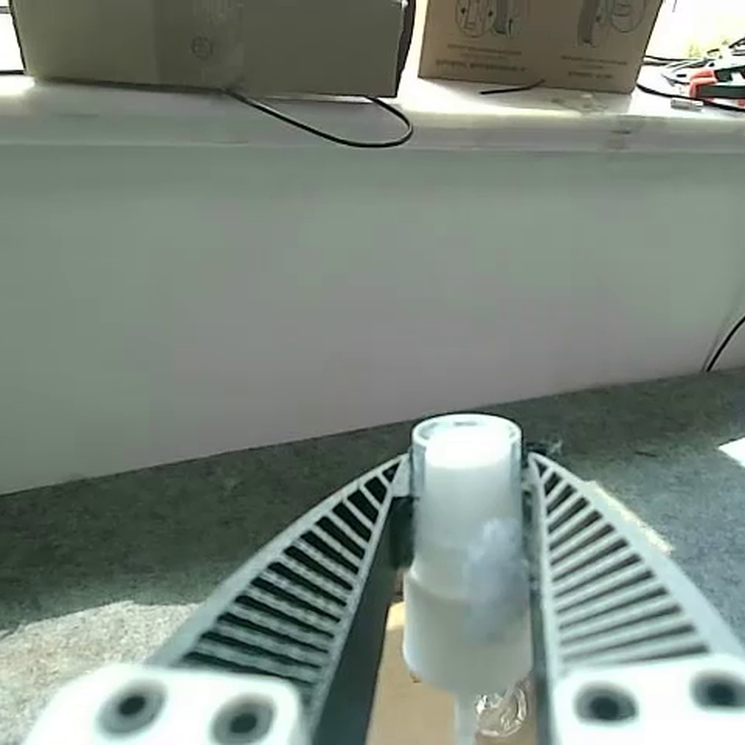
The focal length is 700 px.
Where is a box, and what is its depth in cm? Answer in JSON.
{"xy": [258, 47], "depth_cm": 34.1}
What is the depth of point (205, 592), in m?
0.424
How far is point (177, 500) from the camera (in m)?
0.482
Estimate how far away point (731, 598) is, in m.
0.475
